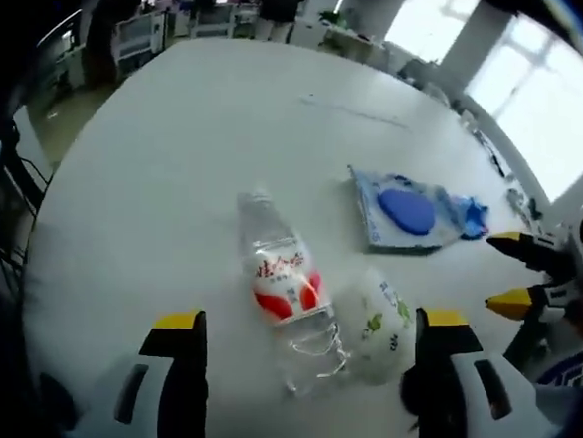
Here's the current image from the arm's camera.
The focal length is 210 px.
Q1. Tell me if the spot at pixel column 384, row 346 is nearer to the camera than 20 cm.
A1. Yes.

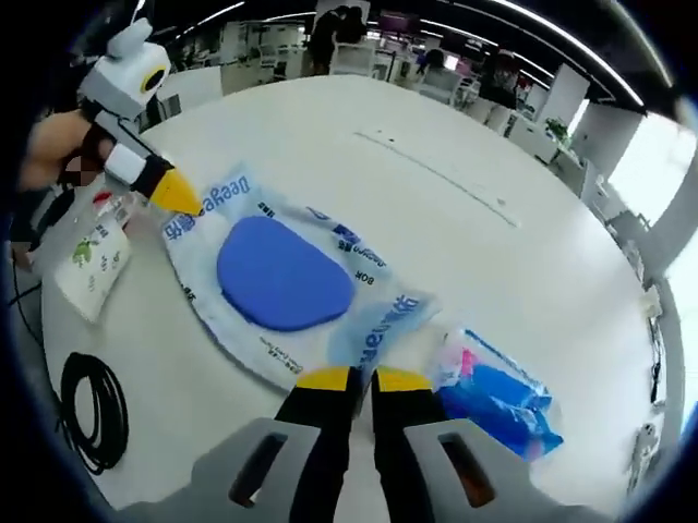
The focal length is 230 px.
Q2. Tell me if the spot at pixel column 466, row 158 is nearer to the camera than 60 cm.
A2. Yes.

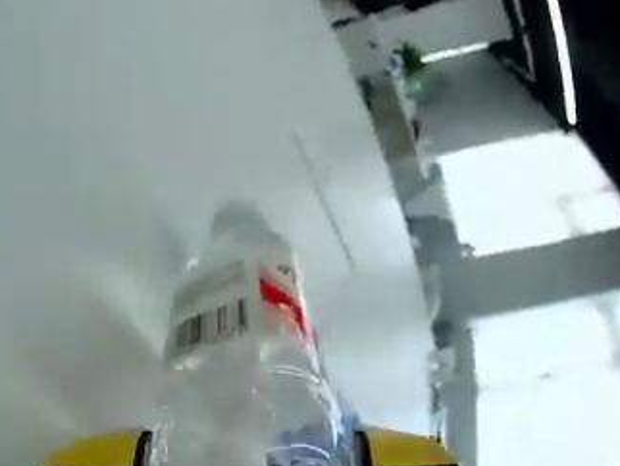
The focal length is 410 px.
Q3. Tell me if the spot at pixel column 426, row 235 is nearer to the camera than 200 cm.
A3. No.

